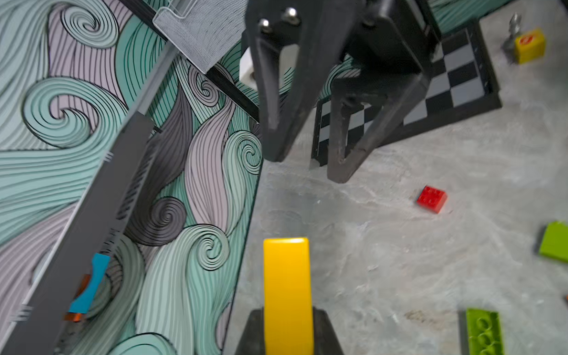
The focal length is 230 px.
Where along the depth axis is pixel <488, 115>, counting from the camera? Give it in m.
0.390 m.

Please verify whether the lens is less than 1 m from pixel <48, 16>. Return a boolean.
True

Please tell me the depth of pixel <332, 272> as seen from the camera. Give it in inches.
18.1 in.

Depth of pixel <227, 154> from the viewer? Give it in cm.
77.1 cm.

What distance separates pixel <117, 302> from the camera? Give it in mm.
480 mm.

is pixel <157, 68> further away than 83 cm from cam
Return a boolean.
False

